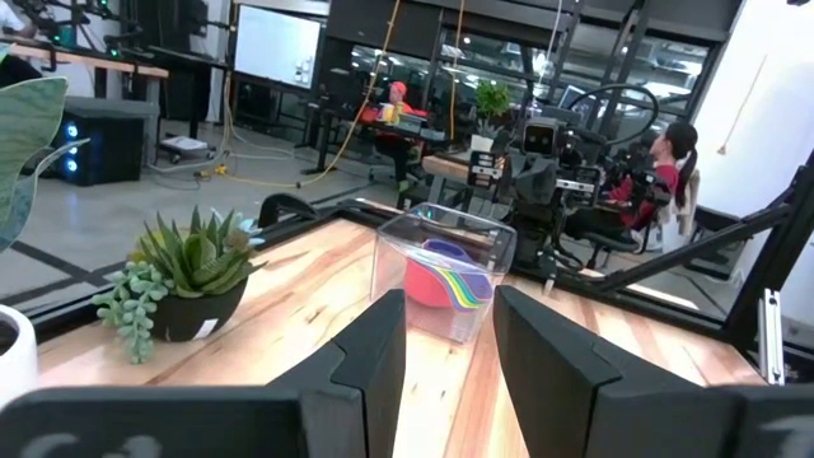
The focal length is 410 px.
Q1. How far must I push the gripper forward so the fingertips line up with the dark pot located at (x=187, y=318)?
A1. About 20.4 centimetres

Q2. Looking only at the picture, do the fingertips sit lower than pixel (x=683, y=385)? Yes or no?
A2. No

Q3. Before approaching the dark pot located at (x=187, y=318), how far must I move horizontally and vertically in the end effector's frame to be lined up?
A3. Left by 20.0 centimetres and down by 13.1 centimetres

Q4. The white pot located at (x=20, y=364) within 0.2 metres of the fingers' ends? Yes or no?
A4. No

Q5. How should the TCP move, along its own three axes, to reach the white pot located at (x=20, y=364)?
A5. Left by 22.5 centimetres, down by 8.9 centimetres and forward by 9.0 centimetres

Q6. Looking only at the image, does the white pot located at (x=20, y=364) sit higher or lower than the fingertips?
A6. Lower

